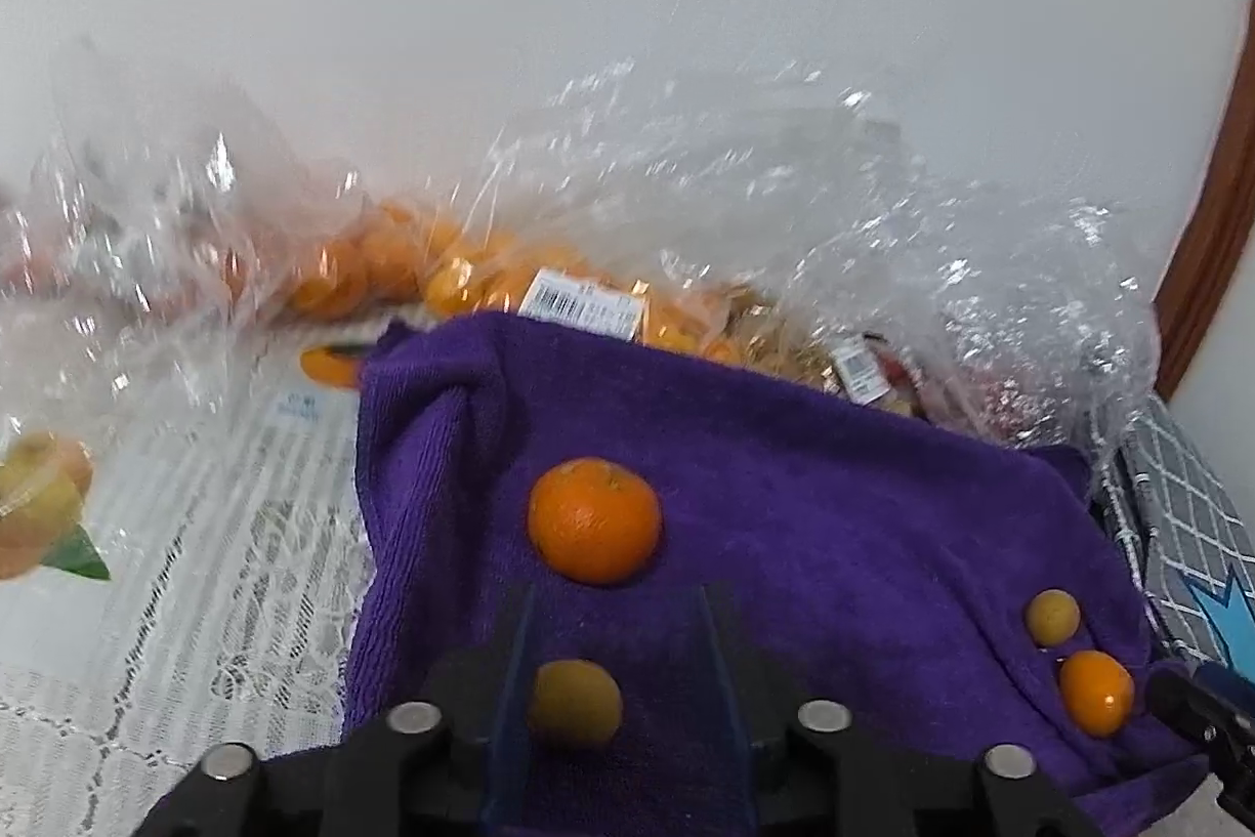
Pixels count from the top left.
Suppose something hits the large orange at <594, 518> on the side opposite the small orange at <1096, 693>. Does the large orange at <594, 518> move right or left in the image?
Right.

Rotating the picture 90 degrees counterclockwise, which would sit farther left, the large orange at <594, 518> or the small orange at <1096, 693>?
The large orange.

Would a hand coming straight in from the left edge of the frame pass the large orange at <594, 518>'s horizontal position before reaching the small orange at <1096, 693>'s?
Yes.

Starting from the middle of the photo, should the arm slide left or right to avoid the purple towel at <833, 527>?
Left.

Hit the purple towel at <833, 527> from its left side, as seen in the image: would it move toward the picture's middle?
No.

